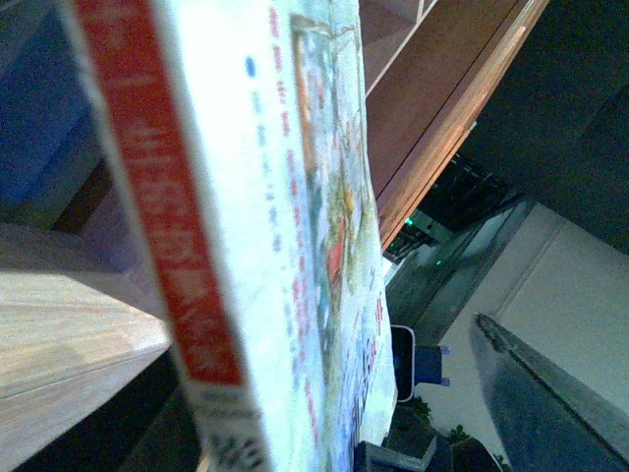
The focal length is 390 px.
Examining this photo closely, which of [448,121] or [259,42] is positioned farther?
[448,121]

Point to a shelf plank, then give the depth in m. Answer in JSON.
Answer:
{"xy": [59, 324], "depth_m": 0.437}

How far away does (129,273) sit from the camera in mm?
655

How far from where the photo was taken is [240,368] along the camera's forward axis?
6.2 cm

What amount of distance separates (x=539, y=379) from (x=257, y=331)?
56 mm

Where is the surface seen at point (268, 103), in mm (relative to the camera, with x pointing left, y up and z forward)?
(8, 24, 68)

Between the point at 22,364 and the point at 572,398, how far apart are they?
42.6 centimetres

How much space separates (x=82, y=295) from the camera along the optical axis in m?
0.52

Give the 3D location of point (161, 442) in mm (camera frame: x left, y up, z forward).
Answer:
(24, -31, 60)

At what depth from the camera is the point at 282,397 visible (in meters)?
0.07

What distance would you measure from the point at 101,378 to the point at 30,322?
3.84 inches

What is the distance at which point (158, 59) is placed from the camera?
0.159 feet

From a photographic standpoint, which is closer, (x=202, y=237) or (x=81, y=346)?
(x=202, y=237)

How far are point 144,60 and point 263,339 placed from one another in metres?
0.04

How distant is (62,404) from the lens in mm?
396

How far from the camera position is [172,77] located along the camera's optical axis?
5.0cm

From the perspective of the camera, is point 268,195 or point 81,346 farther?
point 81,346

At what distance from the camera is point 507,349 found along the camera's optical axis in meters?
0.09
